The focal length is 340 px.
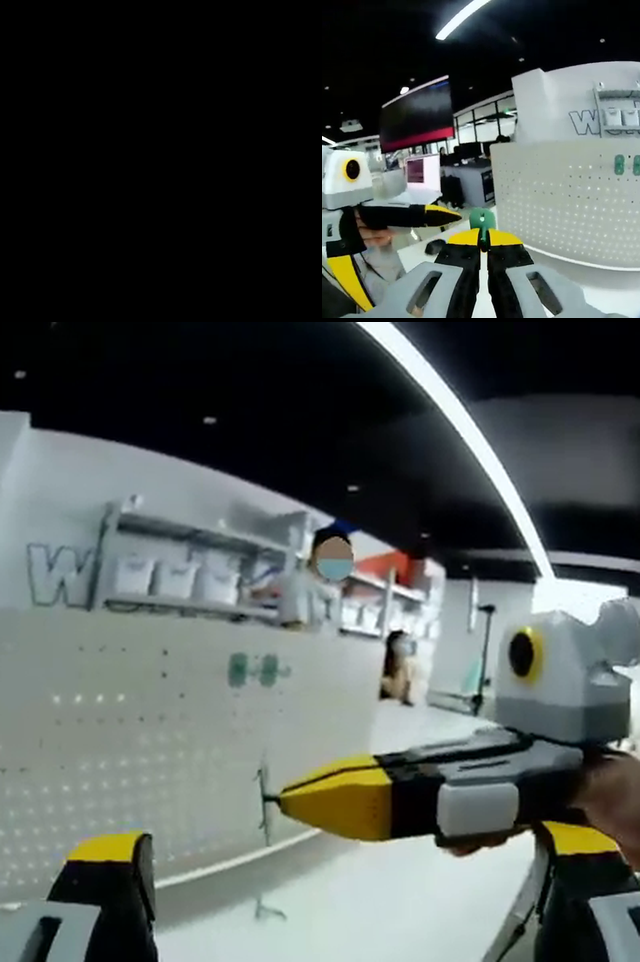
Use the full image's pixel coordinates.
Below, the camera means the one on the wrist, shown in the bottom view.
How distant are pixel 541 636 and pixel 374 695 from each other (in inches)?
21.02

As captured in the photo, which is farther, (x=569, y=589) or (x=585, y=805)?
(x=569, y=589)

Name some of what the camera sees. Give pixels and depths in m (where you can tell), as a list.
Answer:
- small metal hook (266, 911): 0.345 m
- white perforated mounting plate (111, 748): 0.317 m
- thin metal hook (265, 804)

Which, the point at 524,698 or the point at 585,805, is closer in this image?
the point at 585,805

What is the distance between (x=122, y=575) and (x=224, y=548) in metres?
1.215

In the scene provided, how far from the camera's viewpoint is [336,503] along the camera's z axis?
3.602 m

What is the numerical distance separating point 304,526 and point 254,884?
9.643ft

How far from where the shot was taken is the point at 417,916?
1.144ft

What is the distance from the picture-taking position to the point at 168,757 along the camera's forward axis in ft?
1.211

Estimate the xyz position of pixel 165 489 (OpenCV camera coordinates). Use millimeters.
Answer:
(-1350, -1354, 2542)

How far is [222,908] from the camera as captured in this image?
0.337m

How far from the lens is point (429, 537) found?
438.8 cm

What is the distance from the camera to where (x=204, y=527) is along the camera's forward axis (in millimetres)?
2310

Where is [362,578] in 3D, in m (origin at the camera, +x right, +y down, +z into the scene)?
(0.473, -0.720, 3.795)

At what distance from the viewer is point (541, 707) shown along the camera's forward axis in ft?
0.430

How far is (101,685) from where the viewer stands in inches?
12.14

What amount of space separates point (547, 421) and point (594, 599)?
3.881 meters

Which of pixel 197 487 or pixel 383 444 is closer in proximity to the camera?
pixel 383 444
